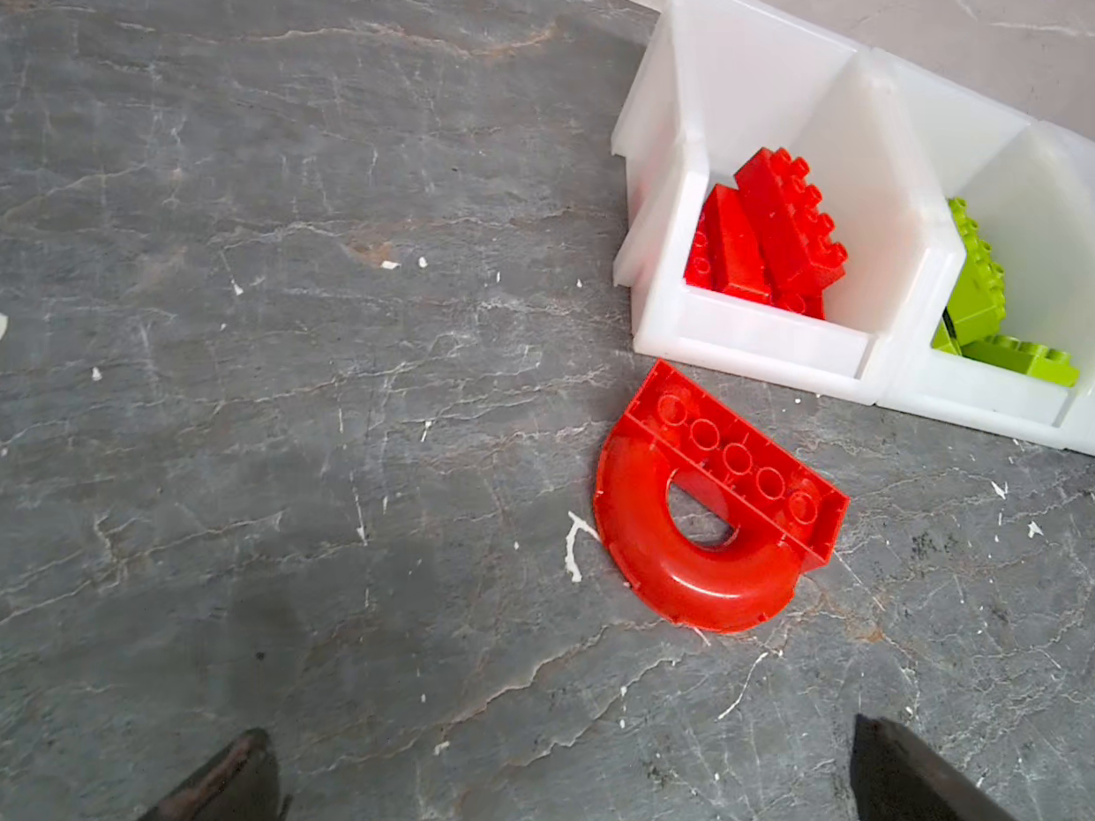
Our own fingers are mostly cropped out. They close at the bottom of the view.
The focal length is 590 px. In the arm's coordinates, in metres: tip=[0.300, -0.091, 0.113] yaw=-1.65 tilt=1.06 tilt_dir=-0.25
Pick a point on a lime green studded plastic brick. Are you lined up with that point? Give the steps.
Lime green studded plastic brick: pixel (1019, 356)
Where the gripper would land if lowered straight down: (468, 804)
Gap right in the image ≈ 0.251 m
Gap up in the image ≈ 0.179 m
Image right, in the arm's axes = (cos(yaw), sin(yaw)) = (cos(-1.65), sin(-1.65)) = (-0.079, -0.997)
Image up, in the arm's axes = (-sin(yaw), cos(yaw)) = (0.997, -0.079)
Move = gap right × image right + gap up × image up = 0.251 × (-0.079, -0.997) + 0.179 × (0.997, -0.079) = (0.159, -0.264) m
Goal = tip + move = (0.300, -0.091) + (0.159, -0.264) = (0.459, -0.355) m
Distance to move = √(0.159² + (-0.264)²) = 0.308 m
Lined up (within 0.02 m)? 0.308 ≥ 0.02, so no
